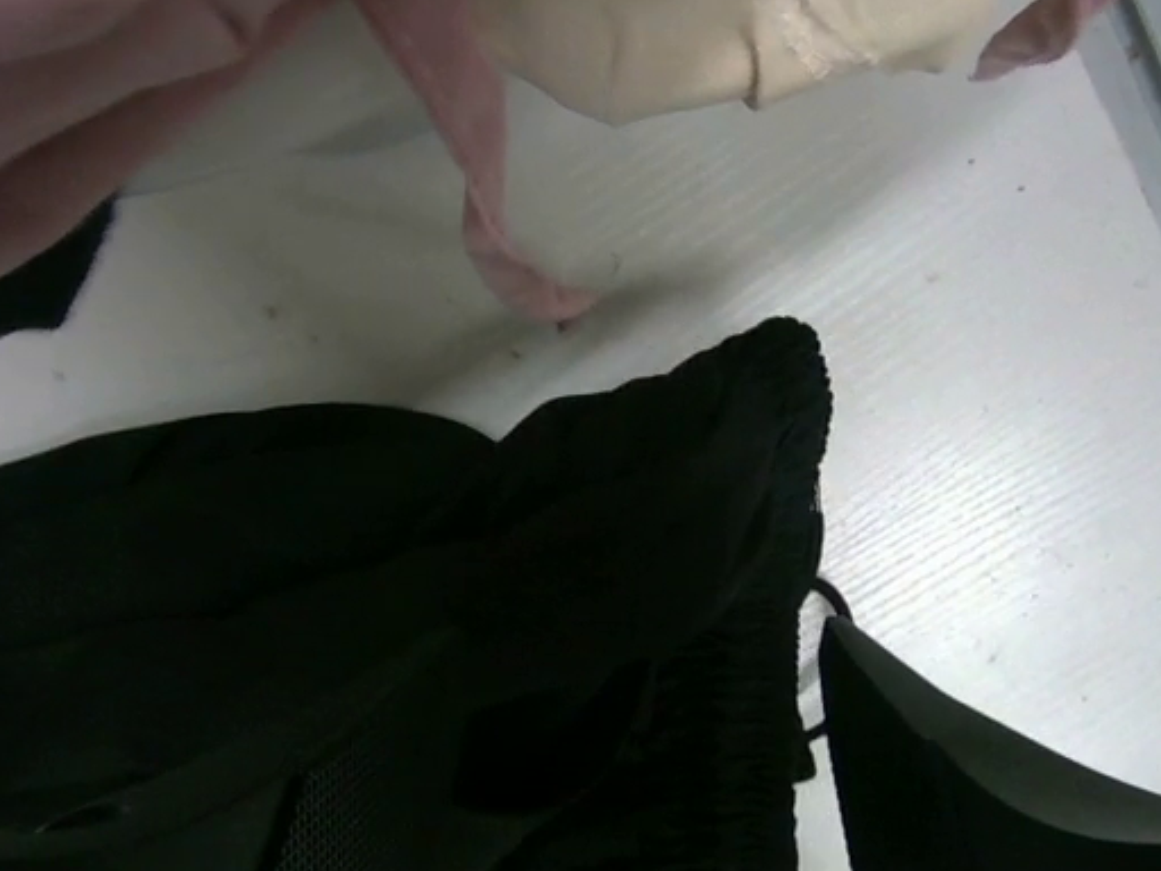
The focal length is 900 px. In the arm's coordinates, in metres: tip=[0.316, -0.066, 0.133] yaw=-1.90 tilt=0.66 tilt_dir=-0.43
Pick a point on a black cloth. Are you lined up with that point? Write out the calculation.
Black cloth: at (509, 806)
Where the gripper would land, going straight down: (625, 511)
Gap right in the image ≈ -0.033 m
Gap up in the image ≈ -0.066 m
Image right, in the arm's axes = (cos(yaw), sin(yaw)) = (cos(-1.90), sin(-1.90)) = (-0.323, -0.946)
Image up, in the arm's axes = (-sin(yaw), cos(yaw)) = (0.946, -0.323)
Move = gap right * image right + gap up * image up = -0.033 * (-0.323, -0.946) + (-0.066) * (0.946, -0.323) = (-0.052, 0.053) m
Target = tip + move = (0.316, -0.066) + (-0.052, 0.053) = (0.264, -0.013) m
Length of the move = sqrt((-0.052)^2 + 0.053^2) = 0.074 m
Lined up (within 0.02 m)? 0.074 >= 0.02, so no
